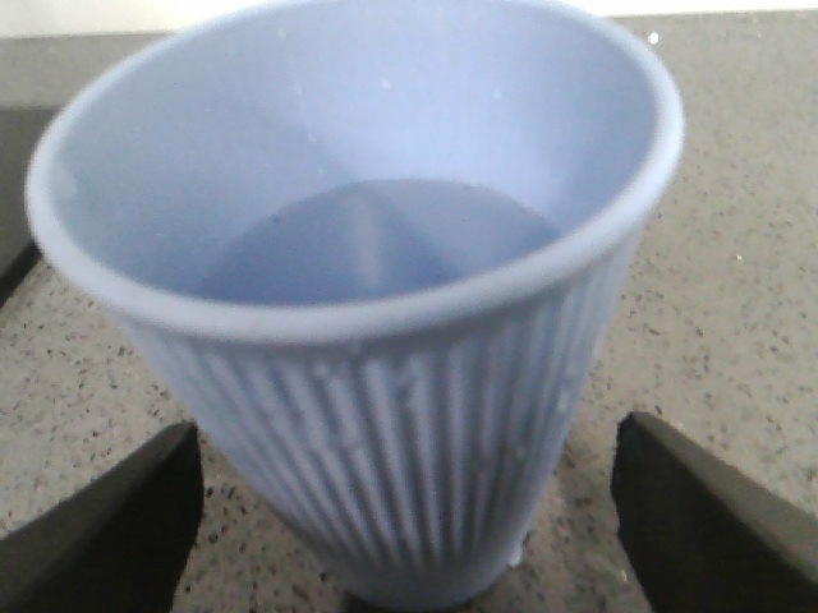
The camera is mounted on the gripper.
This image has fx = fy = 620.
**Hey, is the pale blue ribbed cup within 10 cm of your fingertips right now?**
yep

